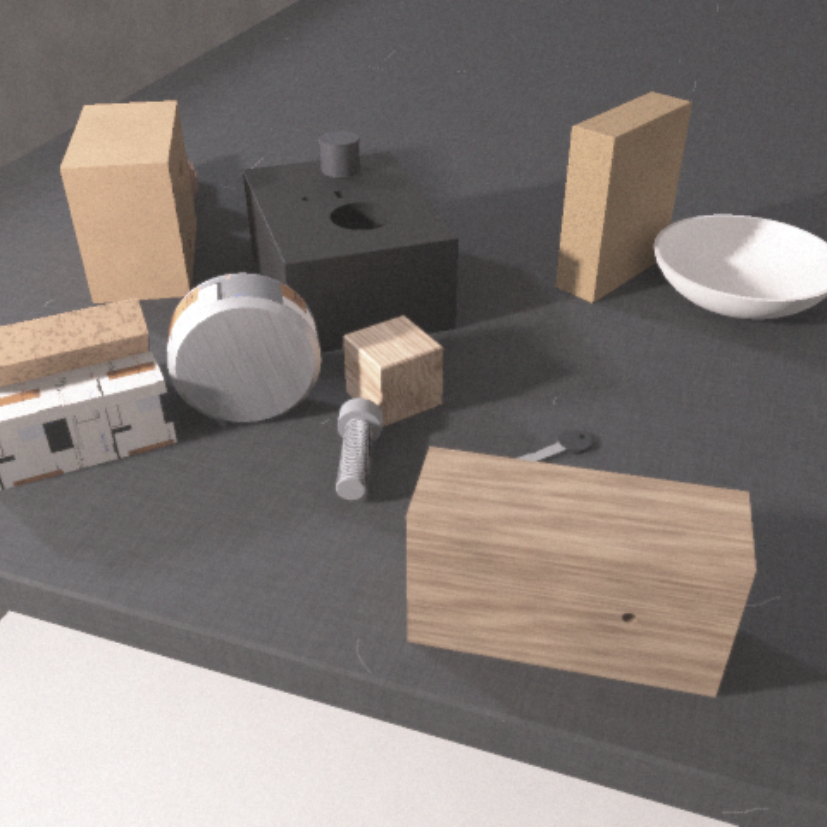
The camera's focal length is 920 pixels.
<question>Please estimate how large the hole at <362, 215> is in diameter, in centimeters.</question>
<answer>4.3</answer>
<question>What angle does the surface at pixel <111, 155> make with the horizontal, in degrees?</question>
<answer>0</answer>
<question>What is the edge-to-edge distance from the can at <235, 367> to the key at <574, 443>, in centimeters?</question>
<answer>12.2</answer>
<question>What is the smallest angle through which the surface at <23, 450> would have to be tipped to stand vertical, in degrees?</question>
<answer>0</answer>
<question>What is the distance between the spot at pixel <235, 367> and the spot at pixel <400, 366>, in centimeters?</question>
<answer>9.3</answer>
